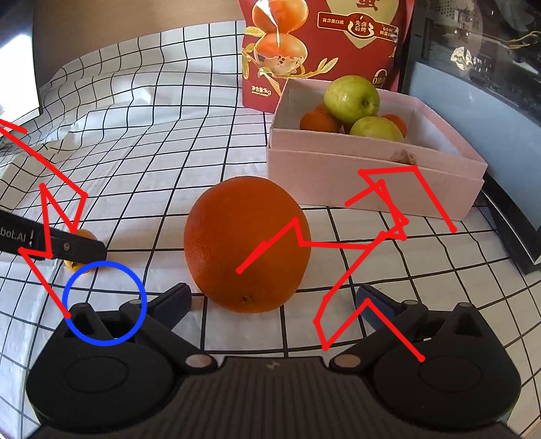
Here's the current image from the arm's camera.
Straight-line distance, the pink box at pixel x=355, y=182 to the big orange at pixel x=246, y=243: 13.1 cm.
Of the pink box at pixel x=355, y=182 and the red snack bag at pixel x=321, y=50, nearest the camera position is the pink box.
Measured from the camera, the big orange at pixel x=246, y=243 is 9.7 cm away.
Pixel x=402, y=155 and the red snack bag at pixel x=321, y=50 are 22.6 cm apart.
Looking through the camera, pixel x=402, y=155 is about 17.2 cm away.
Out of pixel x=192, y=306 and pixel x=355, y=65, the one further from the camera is pixel x=355, y=65.
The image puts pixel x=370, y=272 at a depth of 16.8 cm.
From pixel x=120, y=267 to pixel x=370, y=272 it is 18.7 cm.
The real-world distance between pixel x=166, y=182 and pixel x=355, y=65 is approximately 29.7 cm.
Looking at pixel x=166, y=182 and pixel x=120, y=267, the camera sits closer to pixel x=120, y=267.
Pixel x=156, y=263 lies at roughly 17.2 cm from the camera.
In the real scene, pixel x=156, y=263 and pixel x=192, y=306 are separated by 4.8 cm, point to point.
